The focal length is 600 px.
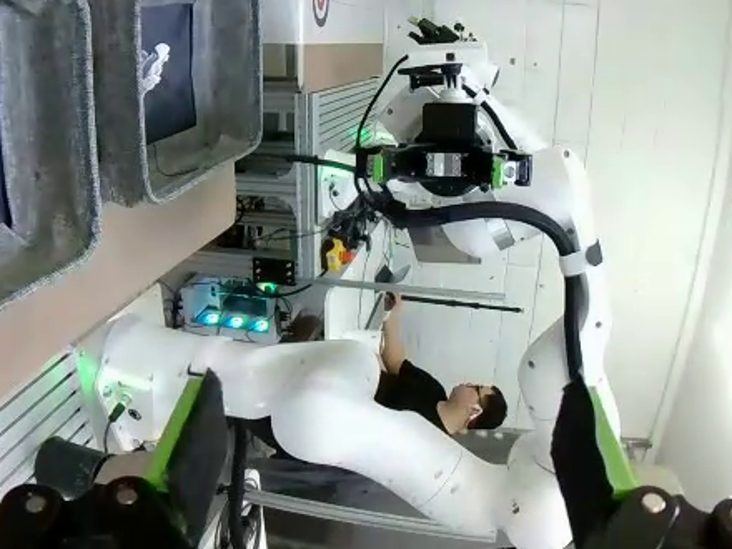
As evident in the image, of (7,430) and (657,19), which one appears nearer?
(7,430)

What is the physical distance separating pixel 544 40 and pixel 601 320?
2.57 metres

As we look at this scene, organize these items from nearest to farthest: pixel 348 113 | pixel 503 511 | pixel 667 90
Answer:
pixel 503 511, pixel 348 113, pixel 667 90

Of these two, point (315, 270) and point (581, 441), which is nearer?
point (581, 441)

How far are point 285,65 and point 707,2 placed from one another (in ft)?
7.63

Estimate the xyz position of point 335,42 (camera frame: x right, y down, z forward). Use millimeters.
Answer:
(-103, -779, 1932)

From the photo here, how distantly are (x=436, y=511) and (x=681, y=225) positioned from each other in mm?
2860

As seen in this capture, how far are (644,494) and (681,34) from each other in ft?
10.72

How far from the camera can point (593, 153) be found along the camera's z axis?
3007mm

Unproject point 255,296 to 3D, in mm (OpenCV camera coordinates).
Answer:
(-379, 79, 2055)

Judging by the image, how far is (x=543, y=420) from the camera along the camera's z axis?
2.479 feet

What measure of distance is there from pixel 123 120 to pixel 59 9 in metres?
0.13

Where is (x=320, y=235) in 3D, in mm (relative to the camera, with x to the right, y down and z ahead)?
(-146, -124, 1930)

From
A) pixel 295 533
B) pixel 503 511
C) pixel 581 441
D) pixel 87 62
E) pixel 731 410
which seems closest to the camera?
pixel 581 441

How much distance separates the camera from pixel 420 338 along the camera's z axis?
11.371ft

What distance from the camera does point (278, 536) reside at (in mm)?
3058

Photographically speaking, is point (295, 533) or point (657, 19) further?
point (295, 533)

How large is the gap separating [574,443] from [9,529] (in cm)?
11.3

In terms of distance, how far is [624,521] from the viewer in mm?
90

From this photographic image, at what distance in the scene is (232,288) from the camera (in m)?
2.06

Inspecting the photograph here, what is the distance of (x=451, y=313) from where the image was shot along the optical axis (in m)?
3.36

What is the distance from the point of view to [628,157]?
297.3 cm

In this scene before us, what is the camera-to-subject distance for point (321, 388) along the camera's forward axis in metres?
0.76
